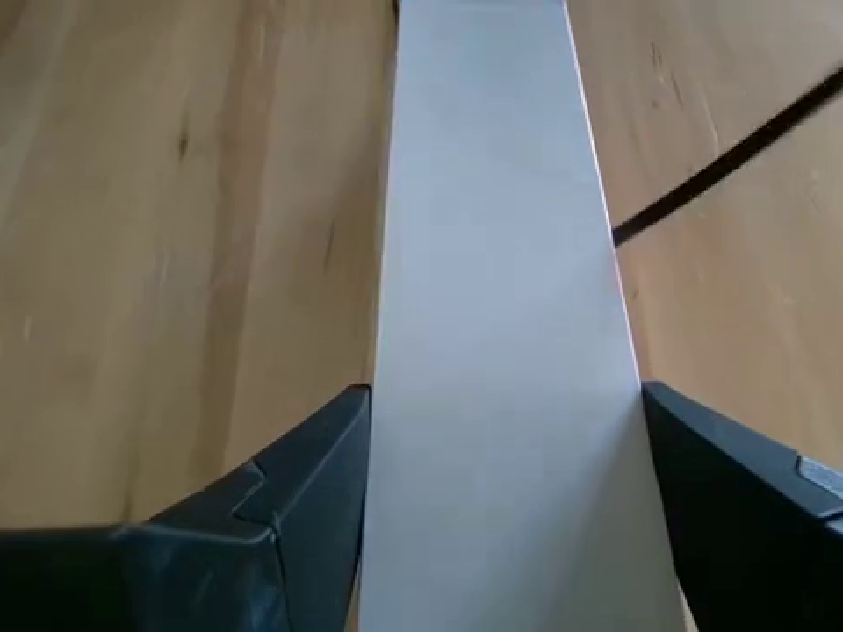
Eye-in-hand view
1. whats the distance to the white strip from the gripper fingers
2.6 centimeters
